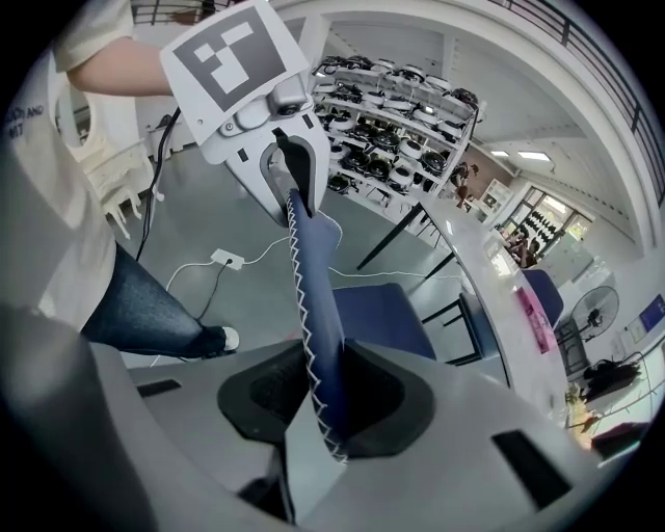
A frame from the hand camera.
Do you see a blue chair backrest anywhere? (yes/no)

yes

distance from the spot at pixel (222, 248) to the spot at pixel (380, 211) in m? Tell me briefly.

Straight line: 2.289 m.

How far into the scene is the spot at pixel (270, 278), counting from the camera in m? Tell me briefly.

Close to 1.029 m.

